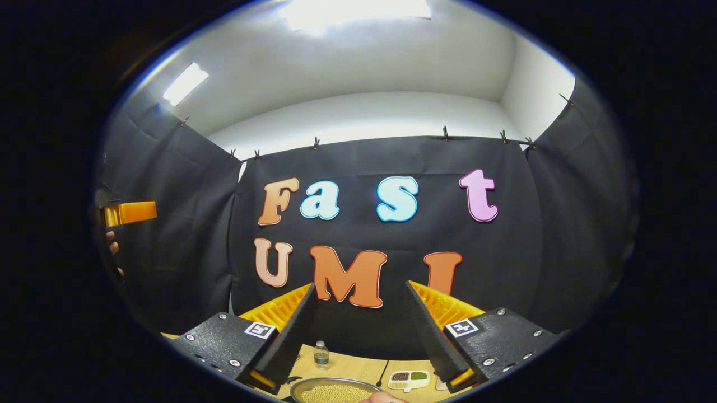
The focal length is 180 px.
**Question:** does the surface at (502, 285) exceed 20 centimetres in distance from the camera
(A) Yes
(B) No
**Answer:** (A) Yes

